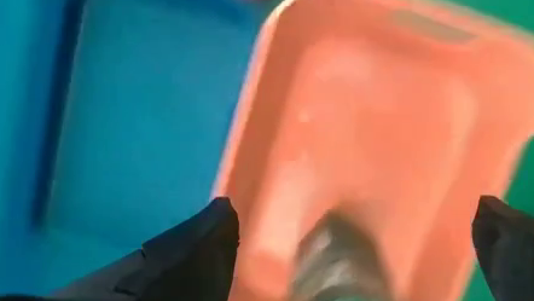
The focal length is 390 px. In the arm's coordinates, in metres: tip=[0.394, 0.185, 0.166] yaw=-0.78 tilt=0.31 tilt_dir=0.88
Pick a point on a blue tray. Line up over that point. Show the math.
Blue tray: pixel (50, 135)
Going straight down, the gripper lands at: (342, 170)
Gap right in the image ≈ -0.190 m
Gap up in the image ≈ 0.024 m
Image right, in the arm's axes = (cos(yaw), sin(yaw)) = (cos(-0.78), sin(-0.78)) = (0.711, -0.703)
Image up, in the arm's axes = (-sin(yaw), cos(yaw)) = (0.703, 0.711)
Move = gap right × image right + gap up × image up = -0.190 × (0.711, -0.703) + 0.024 × (0.703, 0.711) = (-0.118, 0.151) m
Target = tip + move = (0.394, 0.185) + (-0.118, 0.151) = (0.276, 0.336) m
Distance to move = √((-0.118)² + 0.151²) = 0.192 m
Lined up before moving (within 0.02 m)? 0.192 ≥ 0.02, so no
